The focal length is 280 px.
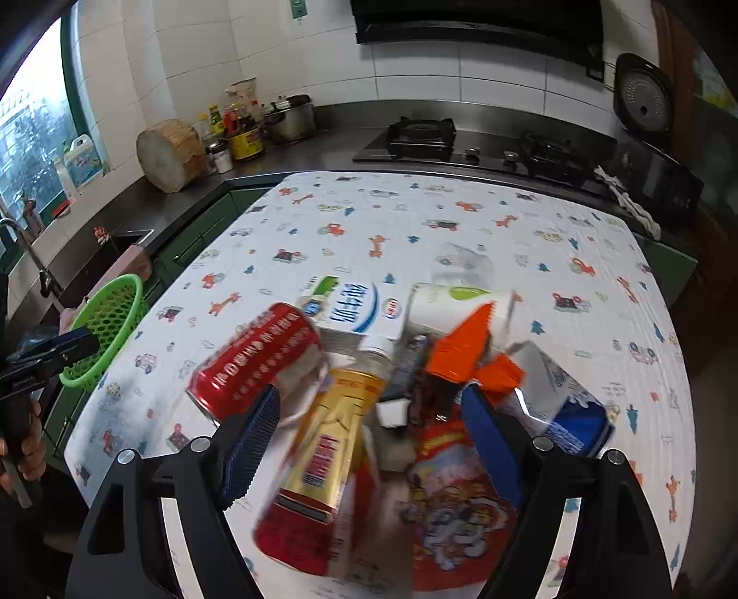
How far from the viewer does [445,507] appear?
12.2 cm

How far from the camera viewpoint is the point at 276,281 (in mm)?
361

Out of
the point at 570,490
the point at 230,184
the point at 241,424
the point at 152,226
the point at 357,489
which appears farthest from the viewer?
the point at 230,184

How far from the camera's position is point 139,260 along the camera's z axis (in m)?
0.55

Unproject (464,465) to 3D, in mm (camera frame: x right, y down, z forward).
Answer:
(55, 86, 138)

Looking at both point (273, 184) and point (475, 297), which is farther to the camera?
point (273, 184)

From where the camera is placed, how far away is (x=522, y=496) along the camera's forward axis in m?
0.06

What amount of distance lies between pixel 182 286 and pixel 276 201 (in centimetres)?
26.7

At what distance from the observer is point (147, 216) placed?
2.423 feet

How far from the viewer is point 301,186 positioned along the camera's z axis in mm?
572

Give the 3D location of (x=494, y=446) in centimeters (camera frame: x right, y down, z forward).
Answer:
(4.2, 4.4, 8.1)

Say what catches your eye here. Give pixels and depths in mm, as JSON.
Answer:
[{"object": "orange scrap", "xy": [466, 350], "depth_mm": 153}, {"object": "gas hob", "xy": [420, 134], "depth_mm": 737}, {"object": "red can", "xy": [258, 360], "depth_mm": 189}, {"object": "round wooden block", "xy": [171, 155], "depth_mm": 679}, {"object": "white cup", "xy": [461, 300], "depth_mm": 220}, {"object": "red snack bag", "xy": [457, 489], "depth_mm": 127}]

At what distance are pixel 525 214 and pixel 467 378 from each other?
0.40 metres

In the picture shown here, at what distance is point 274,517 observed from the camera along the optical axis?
0.415 feet

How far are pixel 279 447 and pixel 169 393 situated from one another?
0.16 meters

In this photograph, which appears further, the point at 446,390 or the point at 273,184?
the point at 273,184

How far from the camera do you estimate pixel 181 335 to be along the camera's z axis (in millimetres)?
319

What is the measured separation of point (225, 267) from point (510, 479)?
1.467 feet
